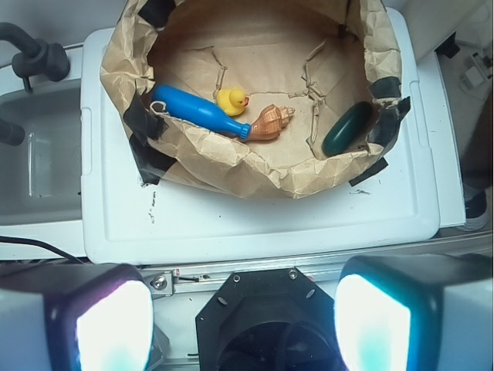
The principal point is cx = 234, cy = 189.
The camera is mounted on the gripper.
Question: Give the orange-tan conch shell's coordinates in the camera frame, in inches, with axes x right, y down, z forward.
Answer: 1.6, -2.9, 11.0

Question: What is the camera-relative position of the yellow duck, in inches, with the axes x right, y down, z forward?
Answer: -0.1, -3.9, 11.2

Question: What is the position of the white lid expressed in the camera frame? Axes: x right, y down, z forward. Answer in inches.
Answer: 0.9, 1.3, 11.4

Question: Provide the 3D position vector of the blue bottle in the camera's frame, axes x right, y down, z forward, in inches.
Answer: -1.6, -3.2, 10.8

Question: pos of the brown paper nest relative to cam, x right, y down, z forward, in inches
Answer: 0.6, -0.7, 7.4

